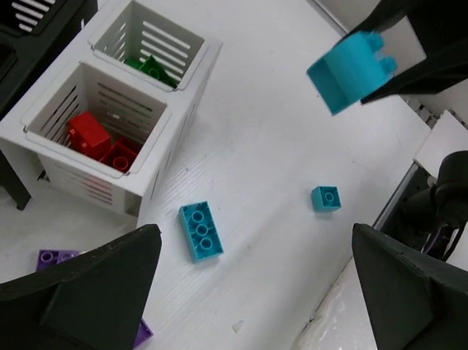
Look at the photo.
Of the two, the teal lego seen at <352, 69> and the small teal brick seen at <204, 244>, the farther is the small teal brick.
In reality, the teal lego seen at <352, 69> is 1.6 in wide.
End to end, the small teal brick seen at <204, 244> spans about 2.5 in.
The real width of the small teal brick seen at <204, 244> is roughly 1.4 in.
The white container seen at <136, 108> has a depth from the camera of 11.5 in.
